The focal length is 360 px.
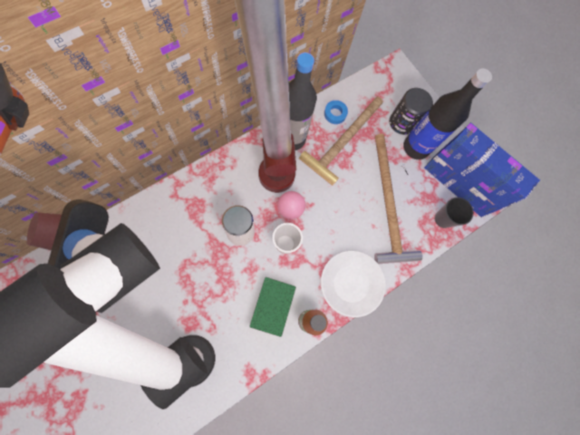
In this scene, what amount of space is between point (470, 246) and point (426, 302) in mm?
372

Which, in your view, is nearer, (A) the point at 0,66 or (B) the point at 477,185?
(A) the point at 0,66

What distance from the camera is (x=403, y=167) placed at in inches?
37.07

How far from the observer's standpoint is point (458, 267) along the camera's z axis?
1.774 meters

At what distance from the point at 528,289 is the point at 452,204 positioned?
123.4 centimetres

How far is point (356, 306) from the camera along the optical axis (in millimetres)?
839

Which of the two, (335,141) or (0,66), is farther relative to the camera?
(335,141)

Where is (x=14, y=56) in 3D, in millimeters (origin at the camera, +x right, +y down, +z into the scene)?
(-462, -270, 612)

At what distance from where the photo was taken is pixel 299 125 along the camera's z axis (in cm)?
80.9

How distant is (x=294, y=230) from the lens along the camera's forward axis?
0.823 meters

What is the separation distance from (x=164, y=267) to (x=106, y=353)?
429 mm

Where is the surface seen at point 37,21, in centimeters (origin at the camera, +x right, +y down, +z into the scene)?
(-40.4, -31.4, 58.5)

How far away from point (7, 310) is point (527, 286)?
204.2 centimetres

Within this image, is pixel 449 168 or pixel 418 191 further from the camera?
pixel 418 191

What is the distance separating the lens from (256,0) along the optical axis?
363 millimetres

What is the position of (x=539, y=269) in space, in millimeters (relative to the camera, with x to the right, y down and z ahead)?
(1235, 258, 1804)

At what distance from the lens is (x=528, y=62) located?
2.118 meters

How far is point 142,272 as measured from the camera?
1.482 ft

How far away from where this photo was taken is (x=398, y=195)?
92.8 centimetres

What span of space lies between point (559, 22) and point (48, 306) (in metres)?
2.931

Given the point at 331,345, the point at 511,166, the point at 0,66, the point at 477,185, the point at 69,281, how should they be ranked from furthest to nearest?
1. the point at 331,345
2. the point at 477,185
3. the point at 511,166
4. the point at 0,66
5. the point at 69,281

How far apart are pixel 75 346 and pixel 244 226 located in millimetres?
415

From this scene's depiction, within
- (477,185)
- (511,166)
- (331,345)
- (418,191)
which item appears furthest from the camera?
(331,345)
